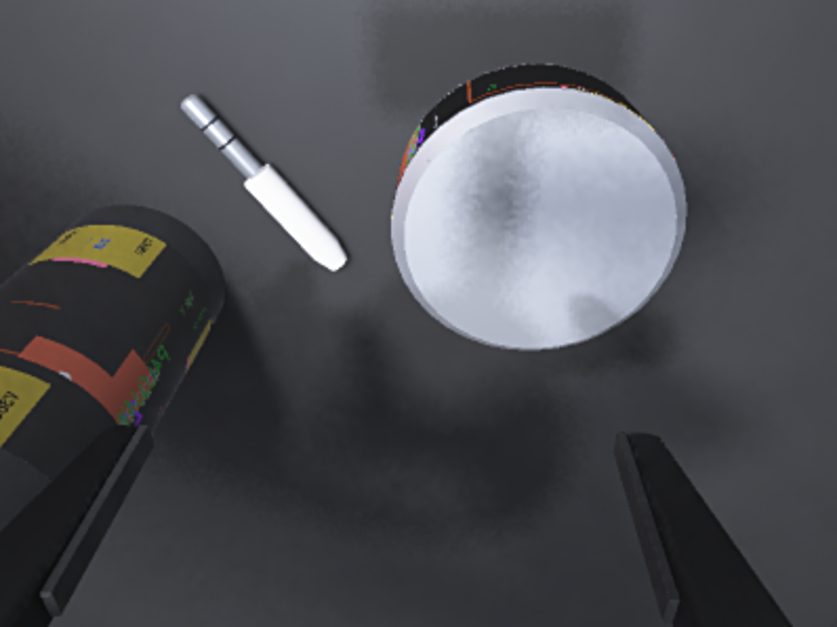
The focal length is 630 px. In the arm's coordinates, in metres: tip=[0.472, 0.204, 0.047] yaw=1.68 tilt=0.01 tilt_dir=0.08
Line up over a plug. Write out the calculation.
Plug: pixel (270, 188)
Spot straight below the gripper: (411, 226)
Offset right in the picture ≈ -0.046 m
Offset up in the picture ≈ -0.001 m
Picture right, in the arm's axes = (cos(yaw), sin(yaw)) = (cos(1.68), sin(1.68)) = (-0.109, 0.994)
Picture up, in the arm's axes = (-sin(yaw), cos(yaw)) = (-0.994, -0.109)
Move = offset right · picture right + offset up · picture up = -0.046 · (-0.109, 0.994) + (-0.001) · (-0.994, -0.109) = (0.006, -0.046) m
Goal = tip + move = (0.472, 0.204) + (0.006, -0.046) = (0.478, 0.158) m
Length of the move = √(0.006² + (-0.046)²) = 0.046 m
Lined up already (within 0.02 m)? 0.046 ≥ 0.02, so no
